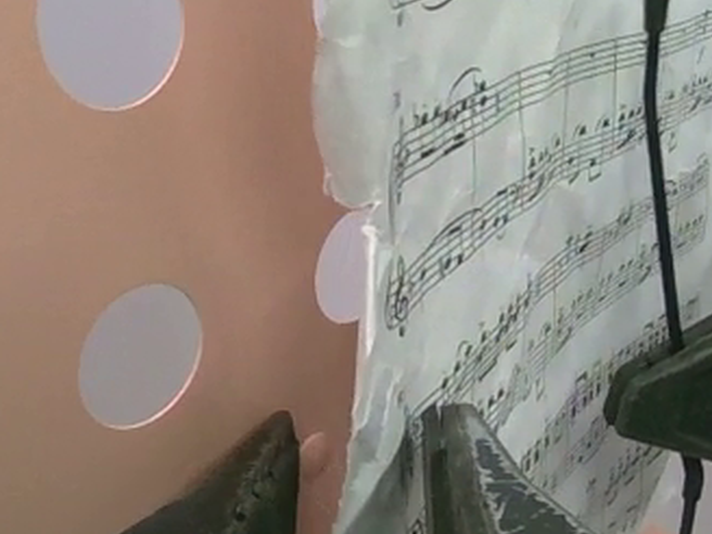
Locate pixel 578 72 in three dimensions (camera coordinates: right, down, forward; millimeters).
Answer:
(46, -40, 188)

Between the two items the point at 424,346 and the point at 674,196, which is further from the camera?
the point at 674,196

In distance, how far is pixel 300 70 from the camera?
136 millimetres

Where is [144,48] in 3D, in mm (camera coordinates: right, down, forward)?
(-25, -26, 113)

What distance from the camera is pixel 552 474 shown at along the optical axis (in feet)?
0.74

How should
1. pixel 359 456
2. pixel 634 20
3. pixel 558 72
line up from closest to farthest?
pixel 359 456, pixel 558 72, pixel 634 20

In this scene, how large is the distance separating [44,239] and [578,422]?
0.16m

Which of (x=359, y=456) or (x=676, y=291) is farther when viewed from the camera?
(x=676, y=291)

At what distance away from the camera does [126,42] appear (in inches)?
4.37

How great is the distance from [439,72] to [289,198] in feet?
0.10

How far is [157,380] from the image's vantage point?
12.8cm

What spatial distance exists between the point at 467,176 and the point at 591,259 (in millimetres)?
72

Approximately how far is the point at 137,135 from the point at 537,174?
9.3 cm

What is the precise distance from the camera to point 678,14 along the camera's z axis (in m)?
0.22

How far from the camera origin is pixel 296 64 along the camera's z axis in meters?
0.14

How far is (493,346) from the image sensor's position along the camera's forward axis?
0.589ft

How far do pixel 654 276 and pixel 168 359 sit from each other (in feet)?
0.55

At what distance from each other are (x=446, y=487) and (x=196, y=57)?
62mm

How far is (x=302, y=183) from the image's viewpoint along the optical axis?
0.14 meters

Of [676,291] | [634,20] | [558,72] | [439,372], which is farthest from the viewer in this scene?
[676,291]

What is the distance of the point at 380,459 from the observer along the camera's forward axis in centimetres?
14.2

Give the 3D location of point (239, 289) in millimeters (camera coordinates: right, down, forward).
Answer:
(-17, 3, 137)

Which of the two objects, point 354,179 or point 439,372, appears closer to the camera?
point 354,179
